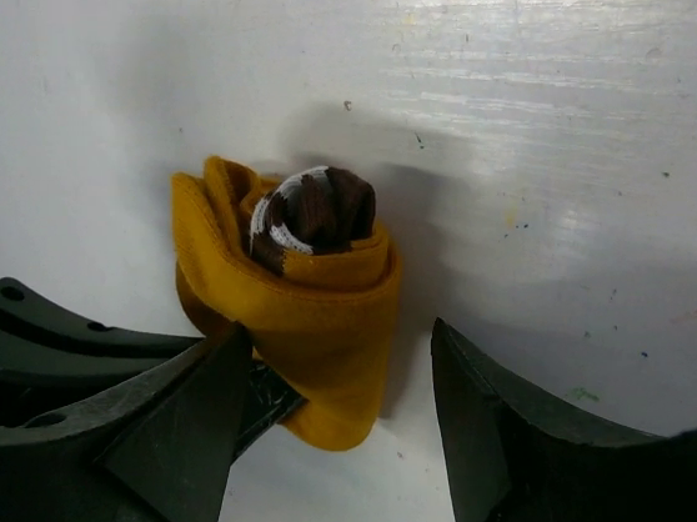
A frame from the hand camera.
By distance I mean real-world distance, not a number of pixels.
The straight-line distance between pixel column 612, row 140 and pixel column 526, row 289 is 4.2 centimetres.
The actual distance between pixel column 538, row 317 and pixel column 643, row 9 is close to 7.2 centimetres.
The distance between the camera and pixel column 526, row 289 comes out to 12.7 centimetres.
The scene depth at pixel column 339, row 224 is 12.4 centimetres.
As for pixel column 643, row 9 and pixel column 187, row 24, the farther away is pixel column 187, row 24.
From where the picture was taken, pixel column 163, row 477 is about 8.3 centimetres away.
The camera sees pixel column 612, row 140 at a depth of 10.2 centimetres.
